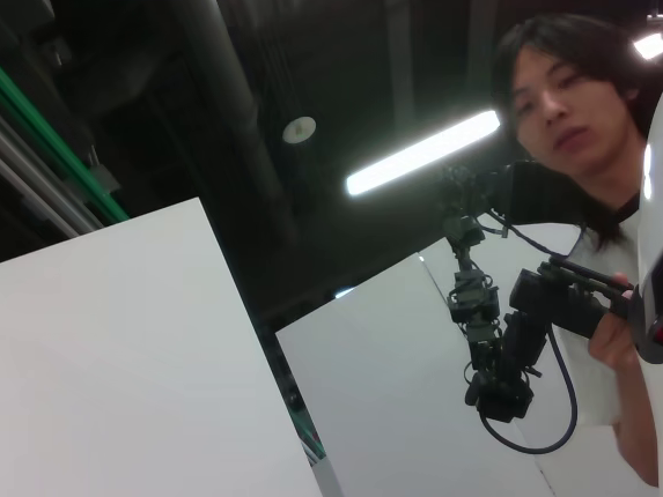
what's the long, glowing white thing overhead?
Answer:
it's a tube-style ceiling light.
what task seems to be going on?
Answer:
seems like handling or setting up robot equipment
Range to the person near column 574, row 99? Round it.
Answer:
0.9 m
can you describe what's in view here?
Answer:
the view is tilted and looks up at a dark ceiling with pipes and a bright tube light, above some plain white panels. on the right, someone with dark hair is looking down, with a black jointed mechanism with cables in front of them.
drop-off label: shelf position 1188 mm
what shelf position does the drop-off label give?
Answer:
1188 mm
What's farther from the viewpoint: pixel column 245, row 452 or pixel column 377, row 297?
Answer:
pixel column 377, row 297
